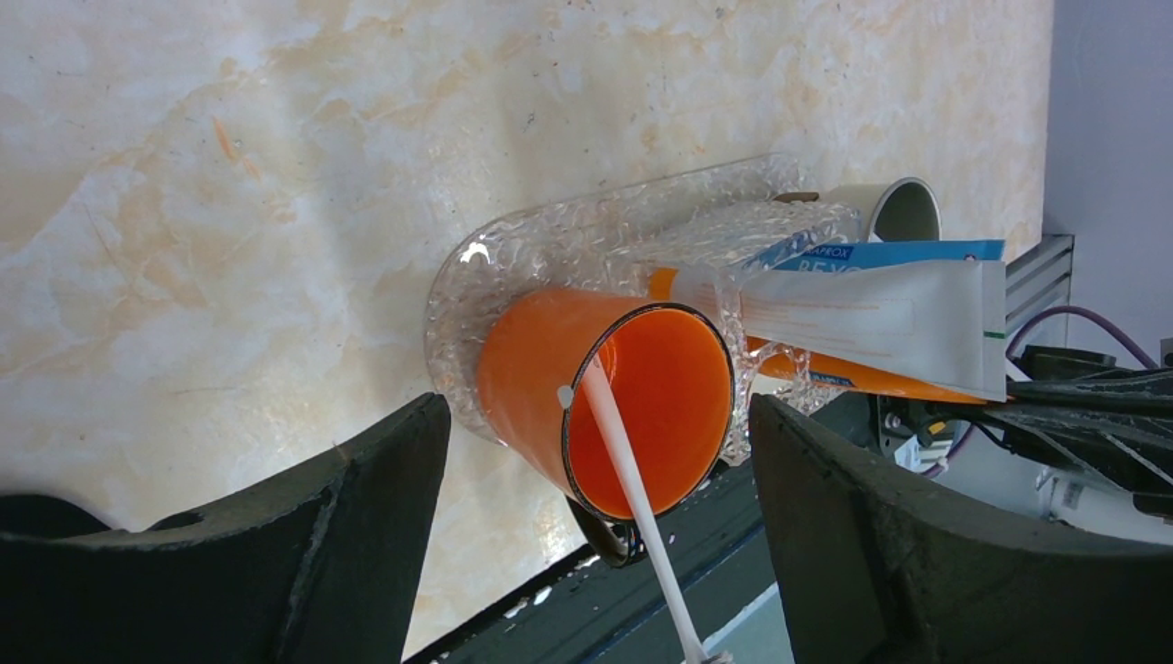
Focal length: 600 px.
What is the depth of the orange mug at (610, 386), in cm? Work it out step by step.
Physical size ~ 11.1 cm
Edges: (531, 295), (696, 486)
Size in pixels = sqrt((696 - 531)**2 + (486 - 295)**2) = 252 px
Distance from the camera = focal length * physical size / size in pixels = 600 * 11.1 / 252 = 26.4 cm
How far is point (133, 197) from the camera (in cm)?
20.1
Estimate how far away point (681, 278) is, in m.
0.26
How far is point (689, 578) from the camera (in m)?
0.40
